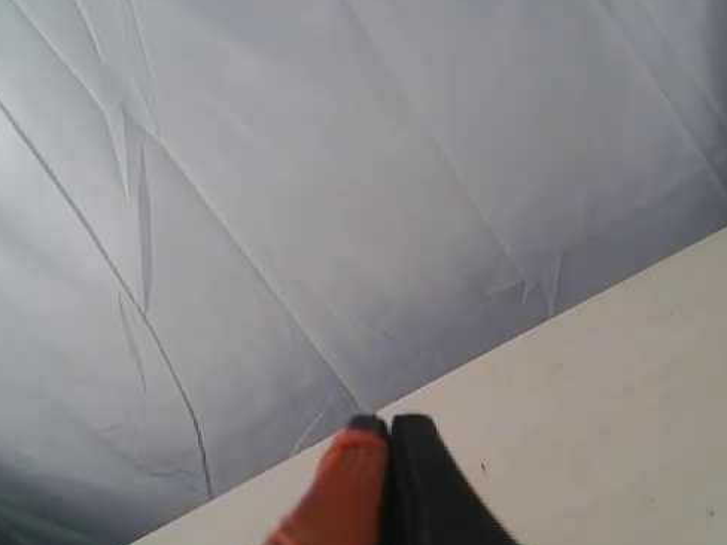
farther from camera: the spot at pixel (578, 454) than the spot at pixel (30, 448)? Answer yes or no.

No.

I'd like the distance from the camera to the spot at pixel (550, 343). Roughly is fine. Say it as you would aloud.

Sixty-five centimetres.

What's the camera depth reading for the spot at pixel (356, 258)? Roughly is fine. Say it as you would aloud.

Eighty-two centimetres.

